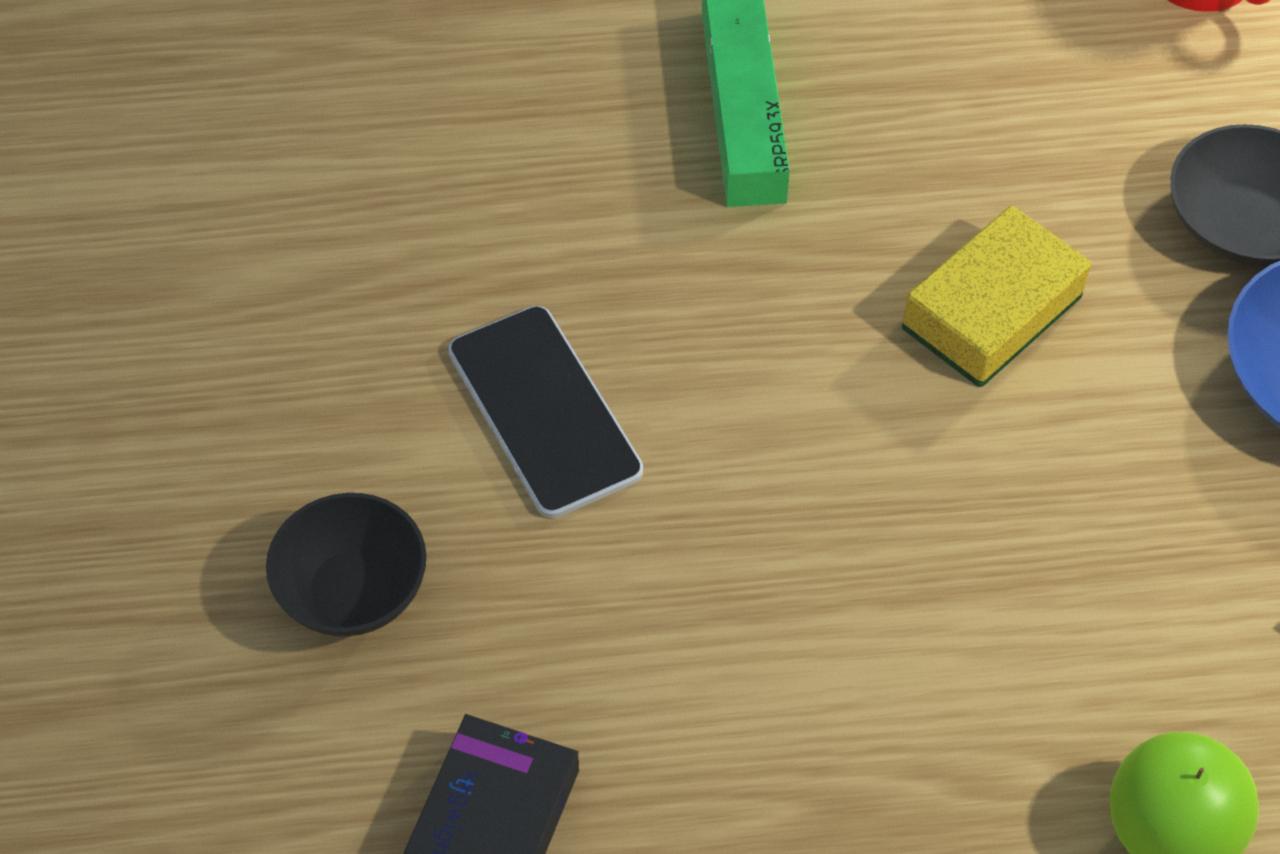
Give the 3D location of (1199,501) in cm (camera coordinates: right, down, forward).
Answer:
(36.2, 4.8, 141.7)

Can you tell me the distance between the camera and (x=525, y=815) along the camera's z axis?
1.27 meters

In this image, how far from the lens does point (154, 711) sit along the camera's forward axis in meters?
1.33

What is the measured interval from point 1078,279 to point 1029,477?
146 mm

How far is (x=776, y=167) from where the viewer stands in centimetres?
152.1

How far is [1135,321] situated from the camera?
4.905ft

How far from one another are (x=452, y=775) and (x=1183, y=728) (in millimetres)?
442

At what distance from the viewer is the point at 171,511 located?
1.41 m

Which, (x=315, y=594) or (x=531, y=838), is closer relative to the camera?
(x=531, y=838)

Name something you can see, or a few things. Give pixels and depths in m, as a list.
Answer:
- bowl [346,564]: 1.386 m
- sponge [995,295]: 1.458 m

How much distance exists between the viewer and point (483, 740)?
4.238ft

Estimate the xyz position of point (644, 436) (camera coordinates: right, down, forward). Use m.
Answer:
(0.003, 0.006, 1.444)

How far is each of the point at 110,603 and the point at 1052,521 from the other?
0.60 m

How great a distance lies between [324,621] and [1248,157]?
0.73m

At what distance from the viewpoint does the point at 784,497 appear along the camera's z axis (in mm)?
1418

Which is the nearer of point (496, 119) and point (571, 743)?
point (571, 743)

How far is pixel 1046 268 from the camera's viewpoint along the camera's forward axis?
147.1cm

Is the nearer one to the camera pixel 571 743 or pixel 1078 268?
pixel 571 743
